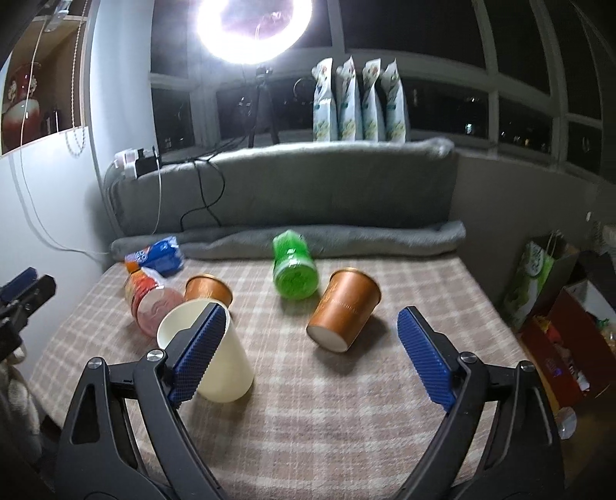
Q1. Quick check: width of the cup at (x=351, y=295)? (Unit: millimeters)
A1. Something like 58mm.

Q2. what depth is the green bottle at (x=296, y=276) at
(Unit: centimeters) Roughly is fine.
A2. The camera is 33cm from the green bottle at (x=296, y=276).

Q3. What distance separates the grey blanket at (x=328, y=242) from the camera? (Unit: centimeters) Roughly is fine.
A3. It's 43cm away.

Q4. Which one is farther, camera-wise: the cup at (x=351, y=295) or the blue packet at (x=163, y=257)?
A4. It's the blue packet.

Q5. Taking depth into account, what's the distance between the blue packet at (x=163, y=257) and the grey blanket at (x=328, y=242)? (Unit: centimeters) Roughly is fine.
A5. Approximately 32cm.

